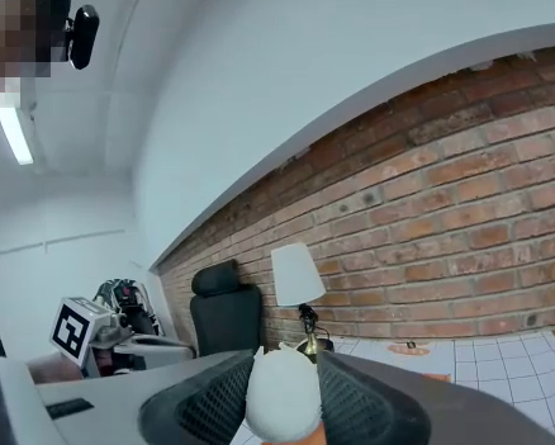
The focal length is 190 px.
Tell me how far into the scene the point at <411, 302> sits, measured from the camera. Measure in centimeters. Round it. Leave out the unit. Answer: 45
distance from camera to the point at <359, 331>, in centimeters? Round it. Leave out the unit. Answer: 55
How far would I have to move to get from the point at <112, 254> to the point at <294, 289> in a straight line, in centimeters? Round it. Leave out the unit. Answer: 309
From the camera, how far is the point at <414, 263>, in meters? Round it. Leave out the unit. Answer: 0.45
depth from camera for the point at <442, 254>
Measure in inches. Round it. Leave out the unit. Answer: 16
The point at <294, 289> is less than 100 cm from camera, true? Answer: Yes
